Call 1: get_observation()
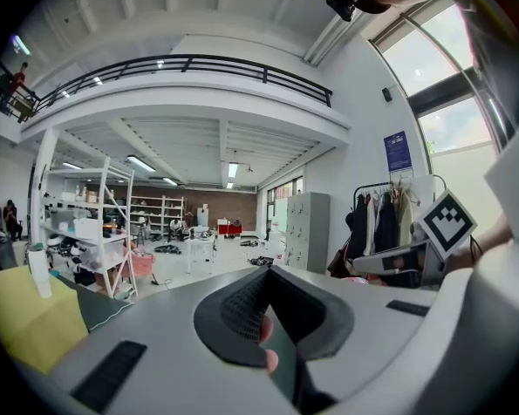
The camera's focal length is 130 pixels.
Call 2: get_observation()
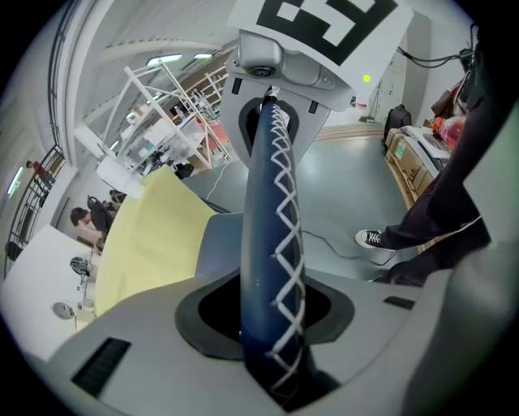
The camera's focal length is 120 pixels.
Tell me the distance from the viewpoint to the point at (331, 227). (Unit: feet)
2.6 ft.
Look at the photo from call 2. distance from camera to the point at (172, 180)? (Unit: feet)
1.6 ft.
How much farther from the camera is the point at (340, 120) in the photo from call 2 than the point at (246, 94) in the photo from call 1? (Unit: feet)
1.2 ft.
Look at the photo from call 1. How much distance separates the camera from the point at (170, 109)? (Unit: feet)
4.1 ft.
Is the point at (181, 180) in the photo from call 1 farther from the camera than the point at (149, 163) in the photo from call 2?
Yep.
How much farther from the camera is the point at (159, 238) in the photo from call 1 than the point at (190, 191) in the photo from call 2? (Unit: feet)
14.2 ft.
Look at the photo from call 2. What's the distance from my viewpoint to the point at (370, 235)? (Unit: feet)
2.0 ft.
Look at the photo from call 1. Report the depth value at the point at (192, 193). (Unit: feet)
18.8 ft.
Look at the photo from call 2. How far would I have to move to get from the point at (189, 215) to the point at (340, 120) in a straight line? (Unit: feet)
8.5 ft.
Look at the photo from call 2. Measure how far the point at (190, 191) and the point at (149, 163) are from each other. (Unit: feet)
7.4 ft.
